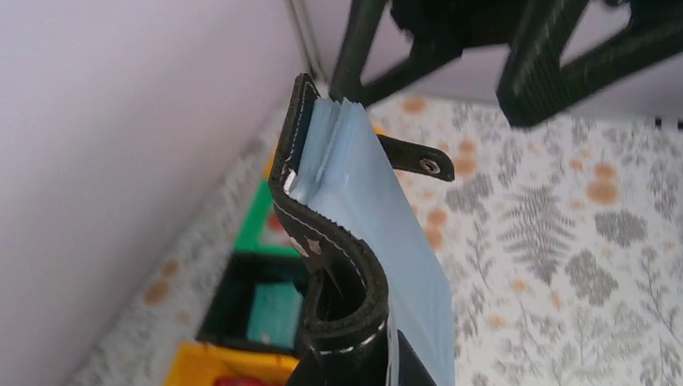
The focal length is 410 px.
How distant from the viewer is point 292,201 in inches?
3.50

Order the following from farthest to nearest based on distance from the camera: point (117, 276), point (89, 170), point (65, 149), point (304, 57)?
point (304, 57)
point (117, 276)
point (89, 170)
point (65, 149)

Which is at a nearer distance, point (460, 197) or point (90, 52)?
point (90, 52)

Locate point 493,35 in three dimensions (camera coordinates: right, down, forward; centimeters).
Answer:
(6.8, -7.1, 18.1)

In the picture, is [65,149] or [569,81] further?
[65,149]

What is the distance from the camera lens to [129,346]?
0.56m

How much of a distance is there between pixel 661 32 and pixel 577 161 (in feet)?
1.79

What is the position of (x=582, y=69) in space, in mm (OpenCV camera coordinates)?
(67, -34, 111)

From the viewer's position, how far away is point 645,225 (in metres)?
0.51

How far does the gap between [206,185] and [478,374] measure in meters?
0.51

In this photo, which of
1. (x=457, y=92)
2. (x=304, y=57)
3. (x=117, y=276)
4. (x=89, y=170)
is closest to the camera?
(x=89, y=170)

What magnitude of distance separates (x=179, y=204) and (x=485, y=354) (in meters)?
0.50

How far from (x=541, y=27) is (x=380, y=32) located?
28.52 inches

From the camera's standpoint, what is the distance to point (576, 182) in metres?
0.57

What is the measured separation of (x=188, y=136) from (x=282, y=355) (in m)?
0.39

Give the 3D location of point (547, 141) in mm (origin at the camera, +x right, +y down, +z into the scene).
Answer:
(324, -80, 629)

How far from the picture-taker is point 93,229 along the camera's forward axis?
538 mm

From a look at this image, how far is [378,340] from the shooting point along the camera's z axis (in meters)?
0.06

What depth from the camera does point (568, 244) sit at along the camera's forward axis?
515 millimetres

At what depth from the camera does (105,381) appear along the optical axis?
0.54 m

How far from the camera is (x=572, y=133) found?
2.062 feet

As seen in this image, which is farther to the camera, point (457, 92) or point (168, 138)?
point (457, 92)

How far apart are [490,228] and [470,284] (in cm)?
9.1
